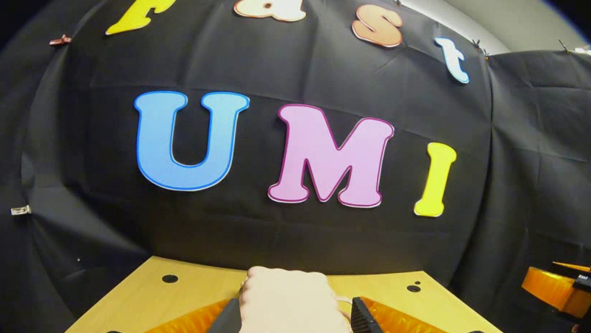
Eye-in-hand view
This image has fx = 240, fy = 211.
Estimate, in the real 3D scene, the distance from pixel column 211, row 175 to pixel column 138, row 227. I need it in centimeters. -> 35.7cm
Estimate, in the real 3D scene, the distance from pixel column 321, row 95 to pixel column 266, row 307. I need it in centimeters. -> 67.3cm
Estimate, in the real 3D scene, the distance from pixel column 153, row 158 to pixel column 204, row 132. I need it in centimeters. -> 17.5cm
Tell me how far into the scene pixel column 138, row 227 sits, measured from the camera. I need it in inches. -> 24.8in
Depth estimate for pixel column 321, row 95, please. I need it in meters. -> 0.693m
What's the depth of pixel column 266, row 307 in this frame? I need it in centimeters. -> 41.3cm
